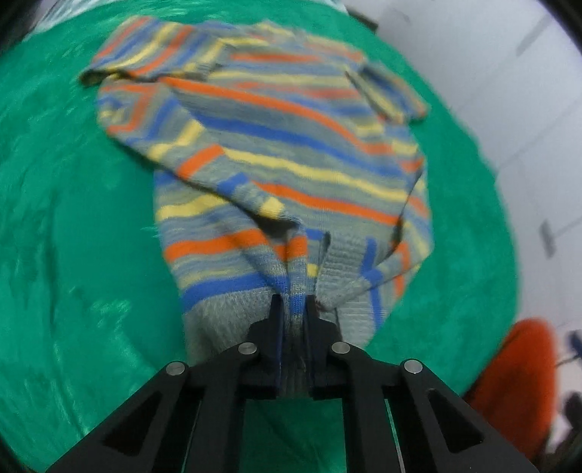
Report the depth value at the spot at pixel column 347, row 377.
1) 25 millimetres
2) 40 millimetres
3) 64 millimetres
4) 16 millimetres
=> 3) 64 millimetres
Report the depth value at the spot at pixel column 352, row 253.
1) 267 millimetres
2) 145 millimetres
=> 2) 145 millimetres
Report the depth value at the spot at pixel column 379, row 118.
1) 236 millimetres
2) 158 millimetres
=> 1) 236 millimetres
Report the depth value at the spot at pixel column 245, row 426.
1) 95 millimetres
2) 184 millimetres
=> 1) 95 millimetres
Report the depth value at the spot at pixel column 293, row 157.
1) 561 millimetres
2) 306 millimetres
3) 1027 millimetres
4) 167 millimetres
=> 4) 167 millimetres
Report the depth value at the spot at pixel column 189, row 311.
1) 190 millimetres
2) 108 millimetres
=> 2) 108 millimetres
